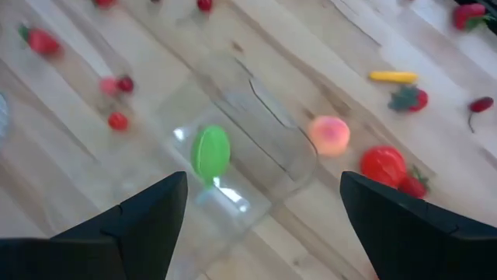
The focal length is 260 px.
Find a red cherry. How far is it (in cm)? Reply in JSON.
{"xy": [118, 120], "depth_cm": 34.9}
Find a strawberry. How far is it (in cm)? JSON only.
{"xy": [409, 98], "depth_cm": 33.7}
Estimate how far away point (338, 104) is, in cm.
36.3
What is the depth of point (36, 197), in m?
0.36
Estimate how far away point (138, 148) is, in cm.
36.3
